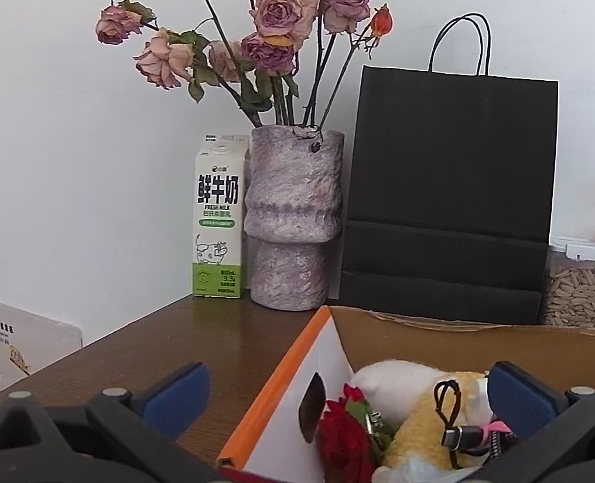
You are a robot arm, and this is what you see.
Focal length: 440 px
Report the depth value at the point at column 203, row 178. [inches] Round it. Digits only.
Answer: 24
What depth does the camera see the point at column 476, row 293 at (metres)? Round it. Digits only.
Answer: 0.50
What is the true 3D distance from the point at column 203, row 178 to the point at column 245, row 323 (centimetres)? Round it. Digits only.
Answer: 22
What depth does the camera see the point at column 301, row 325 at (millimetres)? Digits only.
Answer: 532
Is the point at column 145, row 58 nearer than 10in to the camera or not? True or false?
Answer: False.
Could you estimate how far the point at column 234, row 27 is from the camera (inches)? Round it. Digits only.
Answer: 27
